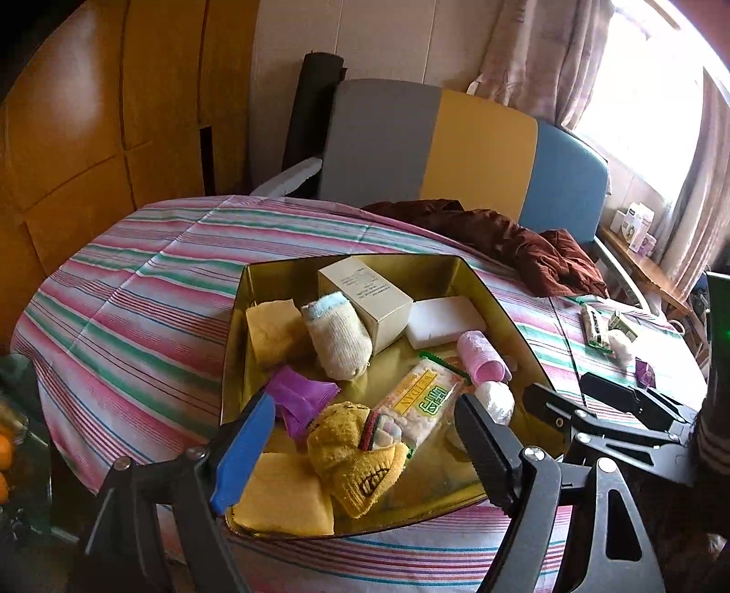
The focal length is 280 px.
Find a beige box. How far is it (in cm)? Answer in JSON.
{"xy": [381, 303], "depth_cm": 26.7}
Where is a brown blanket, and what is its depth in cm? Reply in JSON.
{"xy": [548, 260], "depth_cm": 41.1}
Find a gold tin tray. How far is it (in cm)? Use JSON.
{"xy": [439, 482], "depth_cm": 19.7}
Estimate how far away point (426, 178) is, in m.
0.869
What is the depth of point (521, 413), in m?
0.245
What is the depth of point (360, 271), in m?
0.300
